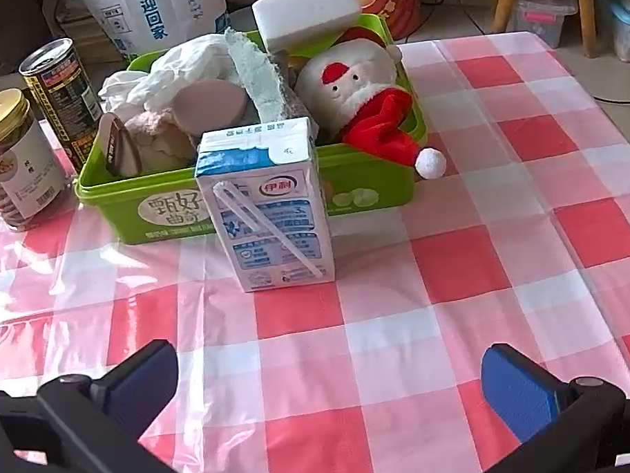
### Write the position of the Santa plush relative to the camera as x, y, z, in mm, using the axes x right, y up, z forward.
(21, 92, 331)

### Using a camera-centered coordinate system with x right, y up, z forward, where is the white sponge, in mm?
(-14, 146, 322)

